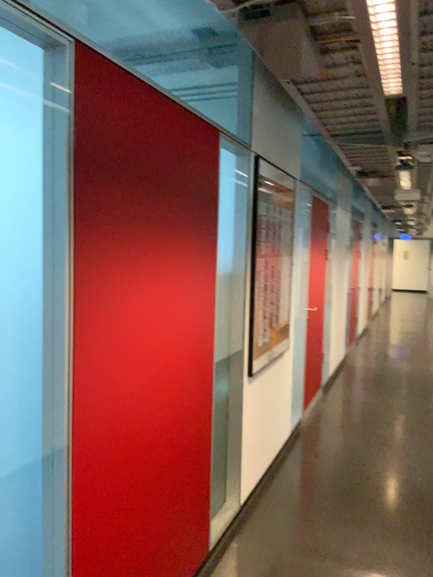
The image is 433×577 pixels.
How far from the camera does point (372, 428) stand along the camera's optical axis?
168 inches

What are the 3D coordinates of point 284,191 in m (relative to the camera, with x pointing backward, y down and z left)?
(-3.46, -0.65, -0.49)

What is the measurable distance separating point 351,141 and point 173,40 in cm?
141

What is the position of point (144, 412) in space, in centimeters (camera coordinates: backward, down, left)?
(-177, 48, 26)

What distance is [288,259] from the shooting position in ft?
12.9

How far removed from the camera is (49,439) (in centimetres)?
138

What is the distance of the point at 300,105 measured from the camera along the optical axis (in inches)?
98.2

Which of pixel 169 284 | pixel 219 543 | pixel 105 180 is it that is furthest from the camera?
pixel 219 543

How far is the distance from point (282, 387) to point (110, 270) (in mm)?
2563

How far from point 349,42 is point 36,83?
1076mm

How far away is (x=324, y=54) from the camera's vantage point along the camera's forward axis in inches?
71.1

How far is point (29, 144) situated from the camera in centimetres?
131

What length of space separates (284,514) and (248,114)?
7.70 ft

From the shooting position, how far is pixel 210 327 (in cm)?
233

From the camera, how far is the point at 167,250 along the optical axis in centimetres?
188

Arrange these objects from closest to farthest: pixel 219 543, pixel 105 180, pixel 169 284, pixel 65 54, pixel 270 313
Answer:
pixel 65 54 → pixel 105 180 → pixel 169 284 → pixel 219 543 → pixel 270 313

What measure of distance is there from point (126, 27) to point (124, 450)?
2758 millimetres

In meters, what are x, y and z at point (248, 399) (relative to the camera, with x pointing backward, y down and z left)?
(-2.96, 0.72, -0.20)

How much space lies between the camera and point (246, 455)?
118 inches

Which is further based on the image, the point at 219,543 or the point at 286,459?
the point at 286,459

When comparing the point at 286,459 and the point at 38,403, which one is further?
the point at 286,459

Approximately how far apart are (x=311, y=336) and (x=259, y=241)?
6.97ft

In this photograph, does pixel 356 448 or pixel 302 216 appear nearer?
pixel 356 448
